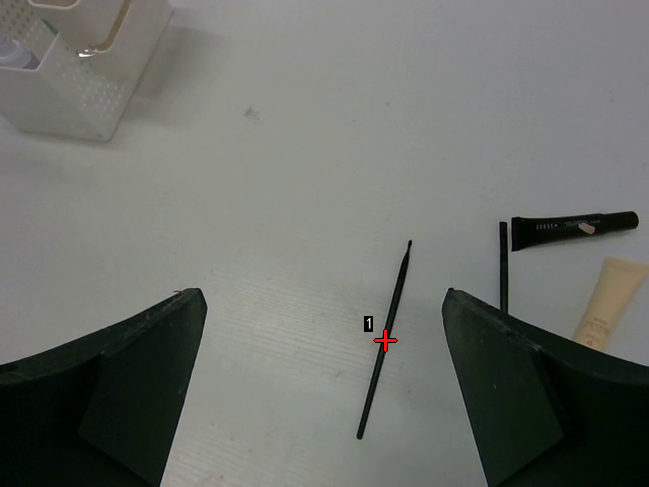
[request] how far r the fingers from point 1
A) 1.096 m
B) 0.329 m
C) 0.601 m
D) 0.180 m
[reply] D
